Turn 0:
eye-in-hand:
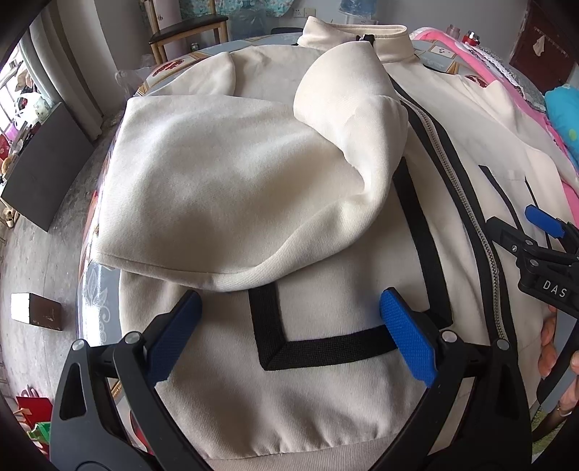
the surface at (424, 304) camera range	10.7 cm
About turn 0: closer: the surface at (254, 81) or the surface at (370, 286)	the surface at (370, 286)
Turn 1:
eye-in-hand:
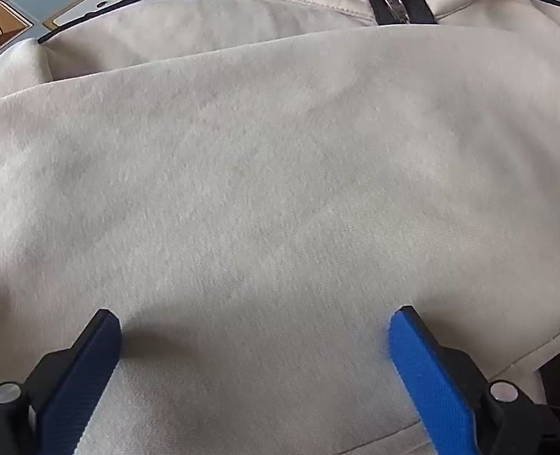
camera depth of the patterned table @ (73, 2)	21.5 cm
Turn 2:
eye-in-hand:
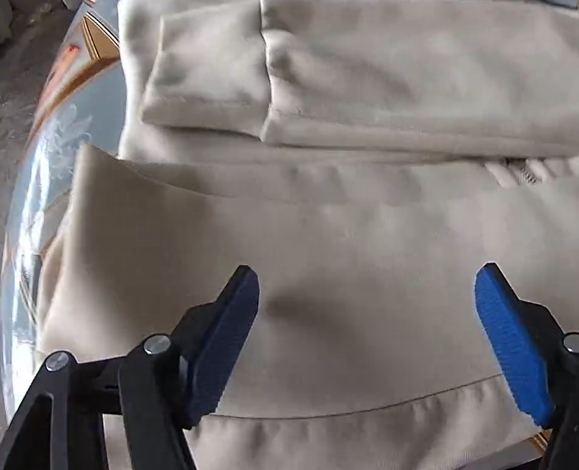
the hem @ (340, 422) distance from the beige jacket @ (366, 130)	13.3 cm
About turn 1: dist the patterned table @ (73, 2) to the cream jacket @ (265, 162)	20.5 cm
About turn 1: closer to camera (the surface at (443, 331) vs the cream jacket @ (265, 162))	the surface at (443, 331)
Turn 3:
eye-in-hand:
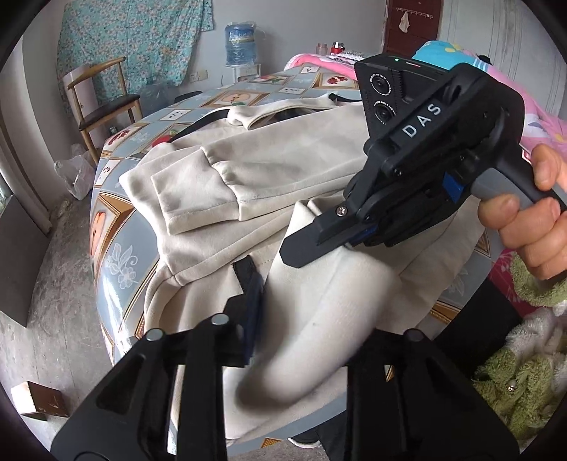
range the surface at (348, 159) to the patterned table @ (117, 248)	27.6 cm
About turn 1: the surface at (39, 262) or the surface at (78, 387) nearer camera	the surface at (78, 387)
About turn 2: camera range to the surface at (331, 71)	20.1 cm
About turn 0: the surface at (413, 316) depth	7.9 cm
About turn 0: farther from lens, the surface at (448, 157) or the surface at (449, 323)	the surface at (448, 157)
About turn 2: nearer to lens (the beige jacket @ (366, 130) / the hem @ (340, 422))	the hem
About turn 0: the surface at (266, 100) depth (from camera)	17.9 cm
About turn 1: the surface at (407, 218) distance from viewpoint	13.1 cm
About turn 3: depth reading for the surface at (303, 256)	10.6 cm
